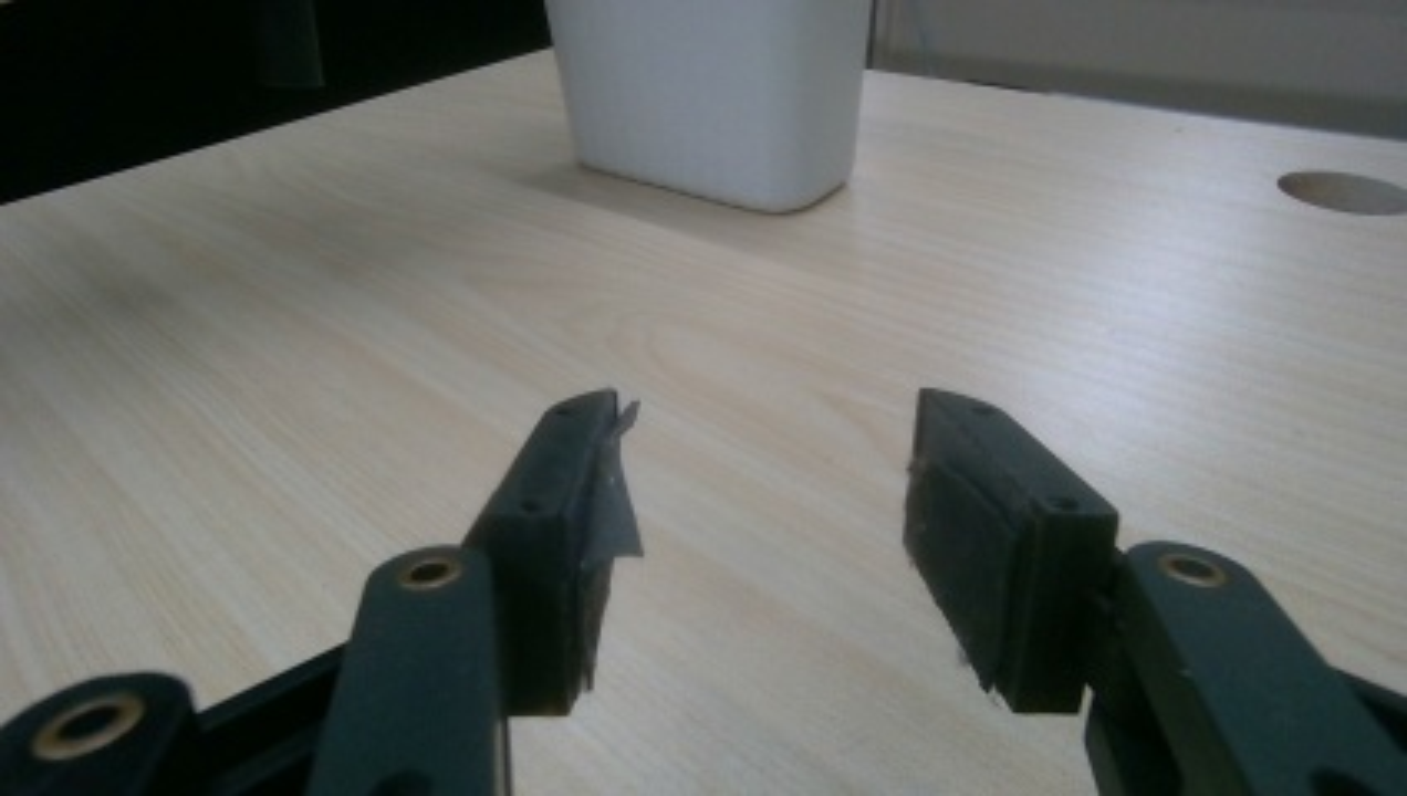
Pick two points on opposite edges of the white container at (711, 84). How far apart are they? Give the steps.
True span ≈ 14.0 cm
Edge pixels: (569, 106), (857, 106)
Span in the image = 857 − 569 = 288 px
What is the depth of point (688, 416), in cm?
21.6
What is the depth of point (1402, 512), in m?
0.174
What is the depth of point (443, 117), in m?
0.461
